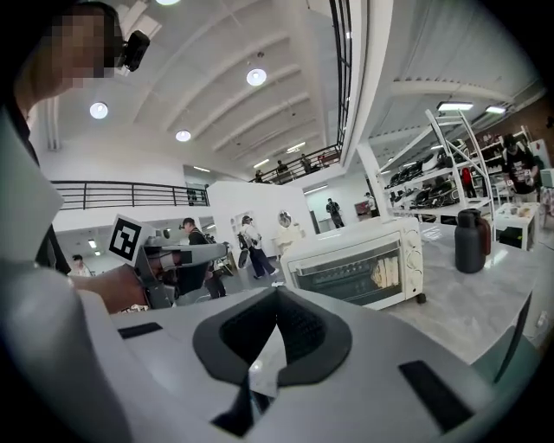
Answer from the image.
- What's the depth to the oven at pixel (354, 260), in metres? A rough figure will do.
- Its depth is about 0.32m.
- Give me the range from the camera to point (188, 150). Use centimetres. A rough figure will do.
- Its depth is about 467cm.
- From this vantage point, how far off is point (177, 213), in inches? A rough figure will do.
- About 155in from the camera.
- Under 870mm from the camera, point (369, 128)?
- No
